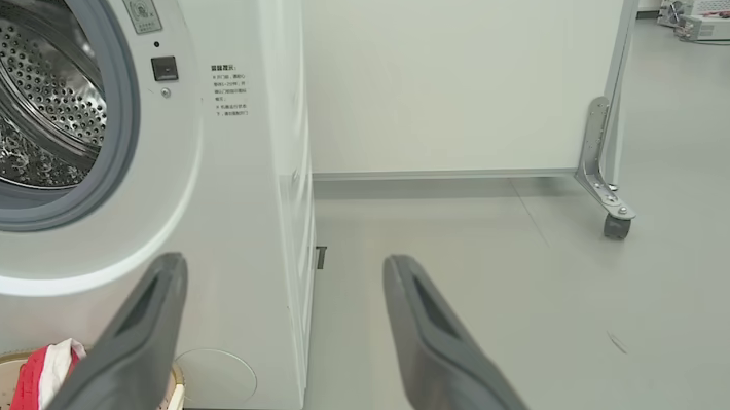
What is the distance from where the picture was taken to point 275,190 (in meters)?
0.496

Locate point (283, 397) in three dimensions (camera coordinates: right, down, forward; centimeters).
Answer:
(-10.5, 25.4, 63.4)

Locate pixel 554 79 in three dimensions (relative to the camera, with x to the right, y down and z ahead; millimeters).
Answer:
(384, -255, 1161)

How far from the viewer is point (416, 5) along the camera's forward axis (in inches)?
42.37

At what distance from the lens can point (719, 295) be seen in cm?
95.7

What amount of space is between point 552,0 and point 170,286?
114.8cm

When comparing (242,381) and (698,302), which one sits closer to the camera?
(242,381)

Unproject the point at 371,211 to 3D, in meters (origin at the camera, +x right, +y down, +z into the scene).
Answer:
(0.013, 0.016, 1.262)

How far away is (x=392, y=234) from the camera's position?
1.155m

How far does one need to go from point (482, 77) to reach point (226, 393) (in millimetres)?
842

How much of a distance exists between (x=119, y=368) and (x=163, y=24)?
1.424 feet

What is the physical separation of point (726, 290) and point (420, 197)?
2.052 feet

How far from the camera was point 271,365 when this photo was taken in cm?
60.6

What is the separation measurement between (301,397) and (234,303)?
0.180 m

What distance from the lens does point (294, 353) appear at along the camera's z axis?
1.964 feet

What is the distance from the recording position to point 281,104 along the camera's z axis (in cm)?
51.2

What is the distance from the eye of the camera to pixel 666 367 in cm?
79.4

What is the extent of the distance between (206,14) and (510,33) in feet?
2.713

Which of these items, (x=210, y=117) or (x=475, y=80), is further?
(x=475, y=80)

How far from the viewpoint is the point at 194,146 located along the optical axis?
483 millimetres

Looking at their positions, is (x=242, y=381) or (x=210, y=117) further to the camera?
(x=242, y=381)

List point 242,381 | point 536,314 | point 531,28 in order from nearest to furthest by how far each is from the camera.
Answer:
point 242,381
point 536,314
point 531,28

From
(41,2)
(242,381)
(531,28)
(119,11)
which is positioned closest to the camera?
(119,11)
